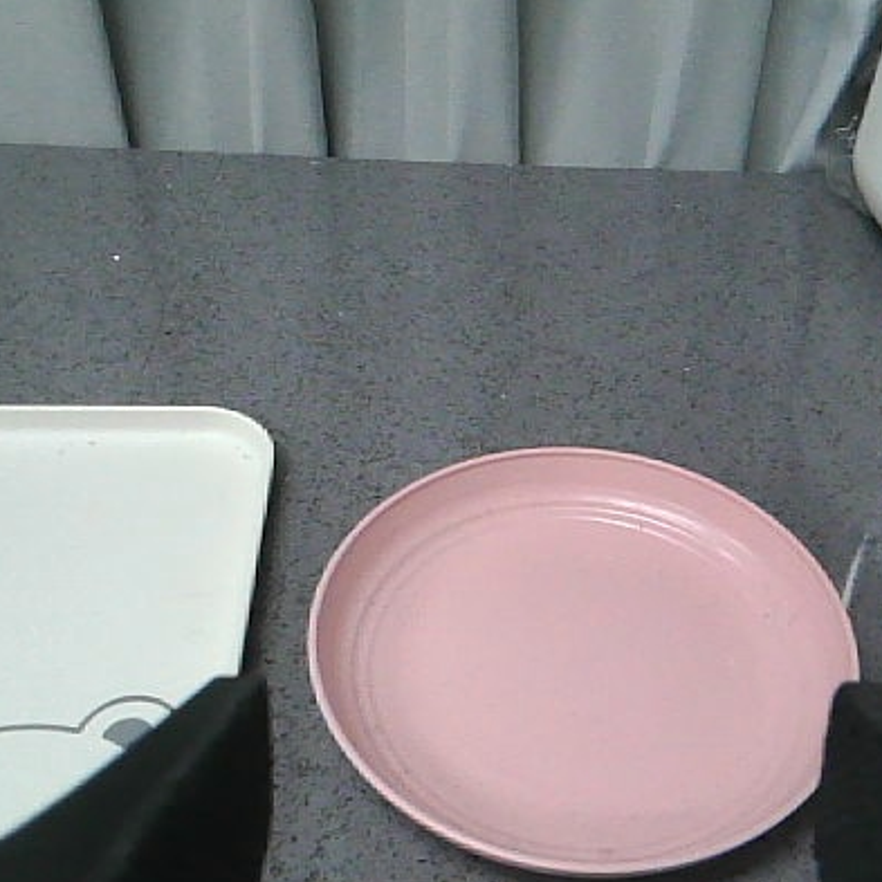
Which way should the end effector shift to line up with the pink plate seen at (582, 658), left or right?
Right
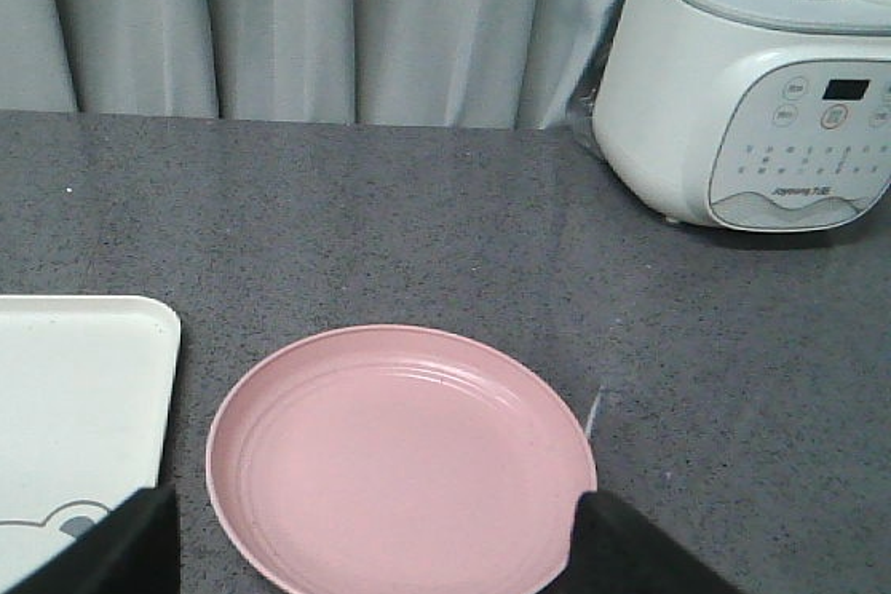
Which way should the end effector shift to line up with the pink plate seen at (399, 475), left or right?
Right
